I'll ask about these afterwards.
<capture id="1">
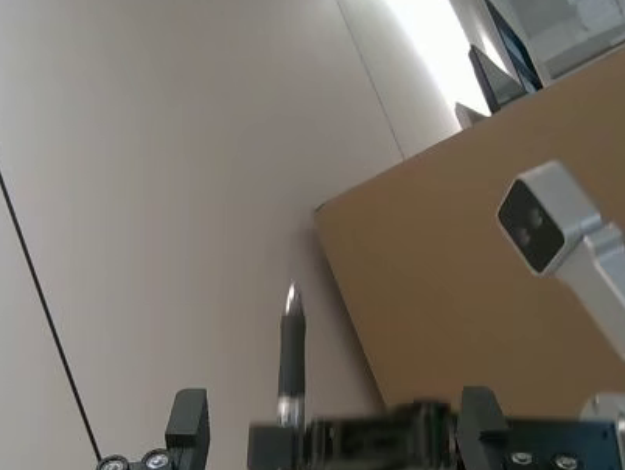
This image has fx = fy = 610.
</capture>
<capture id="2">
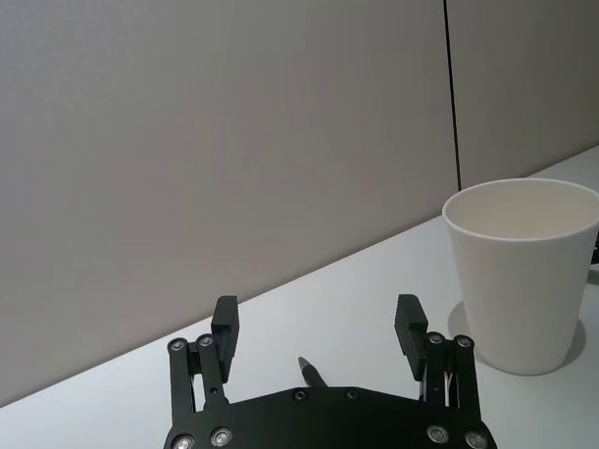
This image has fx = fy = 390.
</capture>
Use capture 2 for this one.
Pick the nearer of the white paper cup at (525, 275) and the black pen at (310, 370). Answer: Going with the white paper cup.
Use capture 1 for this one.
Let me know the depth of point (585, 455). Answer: 233 mm from the camera.
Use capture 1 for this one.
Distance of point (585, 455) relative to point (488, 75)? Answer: Just about 2765 mm.
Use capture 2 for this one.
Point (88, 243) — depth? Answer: About 348 mm from the camera.
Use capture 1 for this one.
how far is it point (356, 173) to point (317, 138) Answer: 120 mm
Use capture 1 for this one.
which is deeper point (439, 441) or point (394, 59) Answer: Point (394, 59), I'd say.
